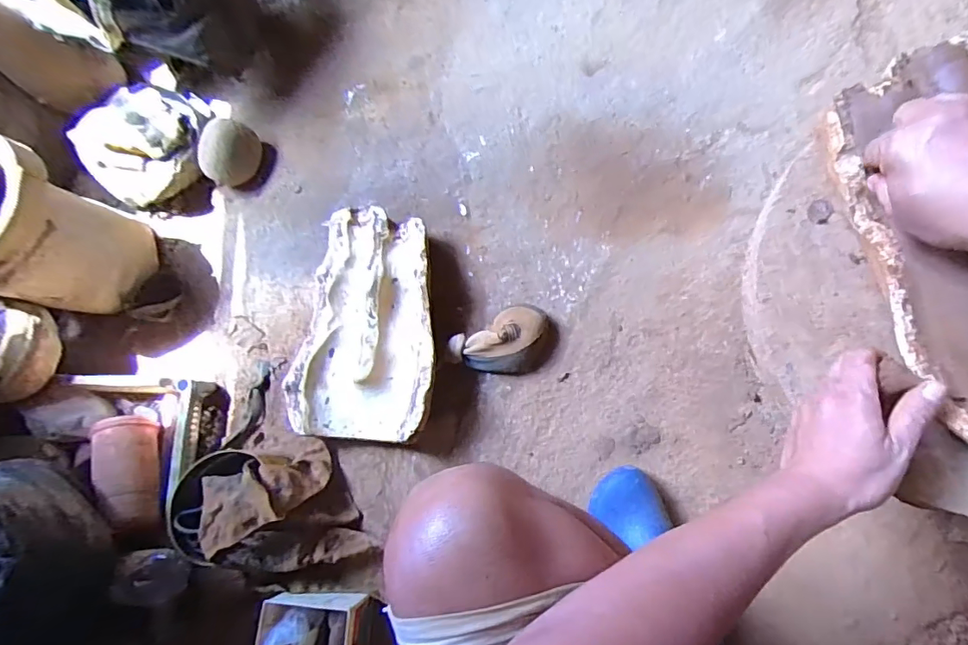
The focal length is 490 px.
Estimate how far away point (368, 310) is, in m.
0.722
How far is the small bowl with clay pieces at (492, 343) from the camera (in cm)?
74.6
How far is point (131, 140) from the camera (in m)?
0.785
